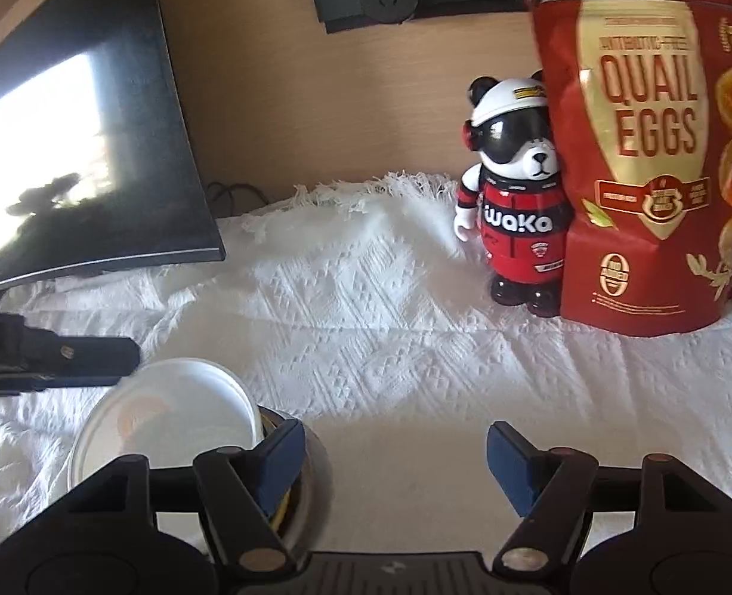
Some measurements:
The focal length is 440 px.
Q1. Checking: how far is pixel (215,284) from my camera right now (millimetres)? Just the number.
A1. 521

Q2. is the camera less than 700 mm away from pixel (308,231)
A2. Yes

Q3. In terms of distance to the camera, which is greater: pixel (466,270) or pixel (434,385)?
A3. pixel (466,270)

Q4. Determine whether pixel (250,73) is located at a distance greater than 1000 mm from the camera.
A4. No

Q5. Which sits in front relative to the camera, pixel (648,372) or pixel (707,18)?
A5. pixel (707,18)

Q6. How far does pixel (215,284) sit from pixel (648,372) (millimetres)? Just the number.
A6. 481

